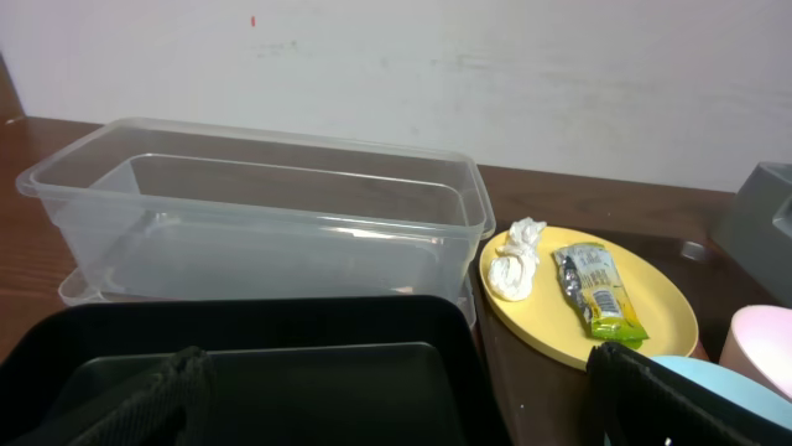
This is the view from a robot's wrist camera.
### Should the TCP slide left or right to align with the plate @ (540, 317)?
right

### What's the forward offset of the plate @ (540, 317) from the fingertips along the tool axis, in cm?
20.4 centimetres

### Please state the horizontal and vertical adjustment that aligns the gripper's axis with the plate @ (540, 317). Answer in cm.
right: 12.2 centimetres; down: 15.2 centimetres

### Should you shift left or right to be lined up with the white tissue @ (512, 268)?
right

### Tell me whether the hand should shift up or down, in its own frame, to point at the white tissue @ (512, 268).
down

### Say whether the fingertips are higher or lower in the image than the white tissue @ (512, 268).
lower

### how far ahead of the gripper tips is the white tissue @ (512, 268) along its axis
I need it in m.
0.239 metres

